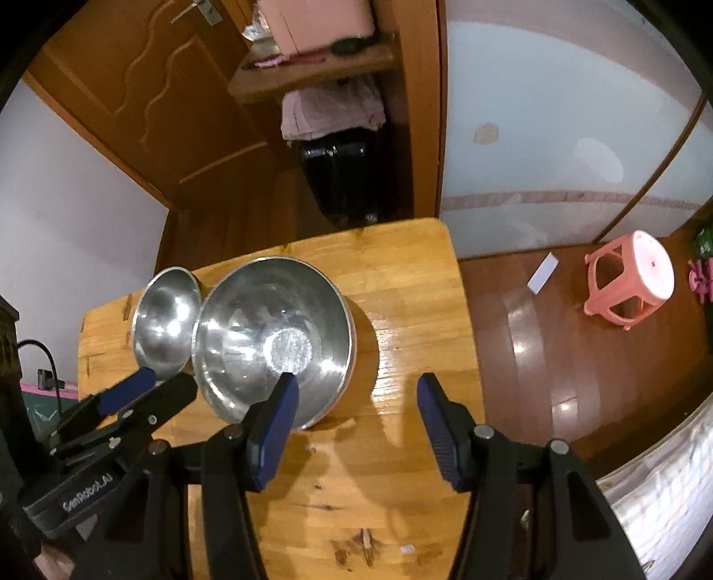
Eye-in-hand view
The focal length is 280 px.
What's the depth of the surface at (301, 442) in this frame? It's roughly 20.9 centimeters from the lens.
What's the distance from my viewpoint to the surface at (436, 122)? Maybe 34.1 centimeters.
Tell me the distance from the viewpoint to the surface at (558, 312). 79.1 centimeters from the camera.
